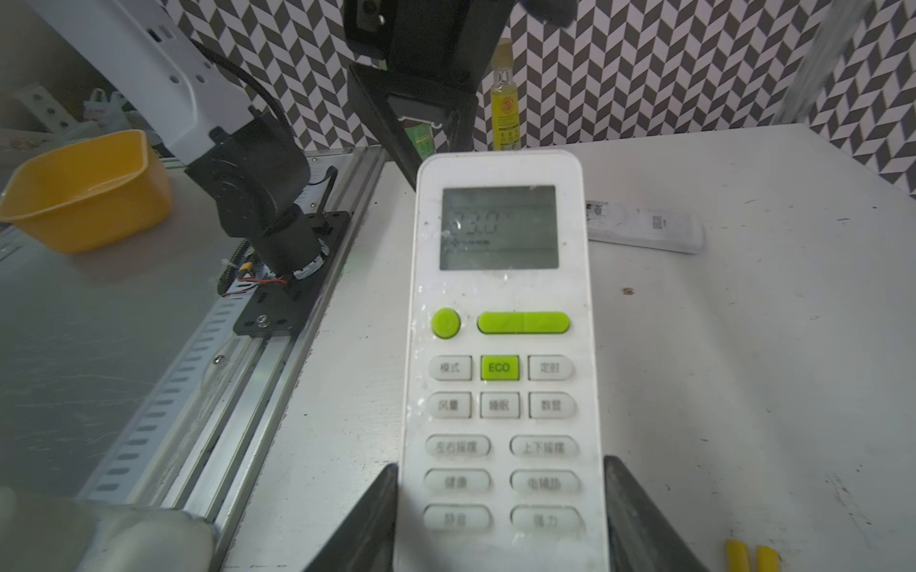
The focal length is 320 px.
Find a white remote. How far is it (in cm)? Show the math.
Pixel: (501, 475)
Edges: (406, 363), (594, 359)
Size in pixels = √((594 − 406)² + (363 − 359)²) = 188 px
Physical size ≈ 5.5 cm
Distance from the camera = focal length × physical size / size in pixels = 320 × 5.5 / 188 = 9.4 cm
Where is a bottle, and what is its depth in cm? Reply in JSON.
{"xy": [504, 92], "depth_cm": 43.7}
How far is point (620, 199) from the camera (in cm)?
45.7
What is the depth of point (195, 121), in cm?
25.6
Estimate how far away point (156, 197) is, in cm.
51.0
